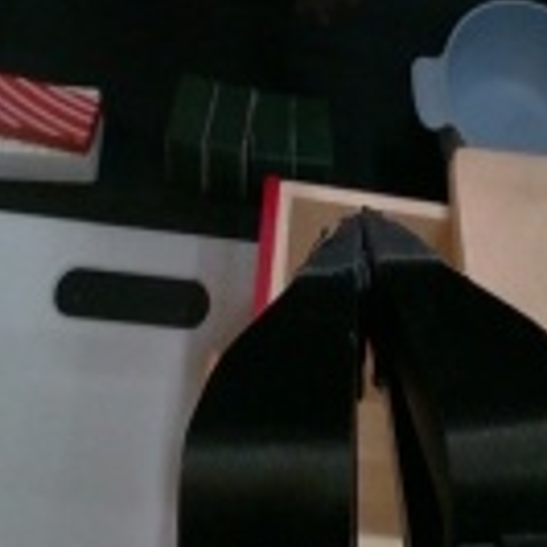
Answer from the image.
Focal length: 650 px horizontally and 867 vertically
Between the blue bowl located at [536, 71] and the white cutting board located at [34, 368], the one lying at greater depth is the blue bowl.
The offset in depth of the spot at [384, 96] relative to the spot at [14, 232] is 0.06 m.
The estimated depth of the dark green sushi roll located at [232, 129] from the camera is 0.37 m.
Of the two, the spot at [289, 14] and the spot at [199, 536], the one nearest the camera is the spot at [199, 536].
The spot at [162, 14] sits 0.44 m from the camera.
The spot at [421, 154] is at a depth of 0.42 m.
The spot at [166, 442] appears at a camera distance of 0.33 m.
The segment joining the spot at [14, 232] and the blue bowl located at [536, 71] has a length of 0.33 m.
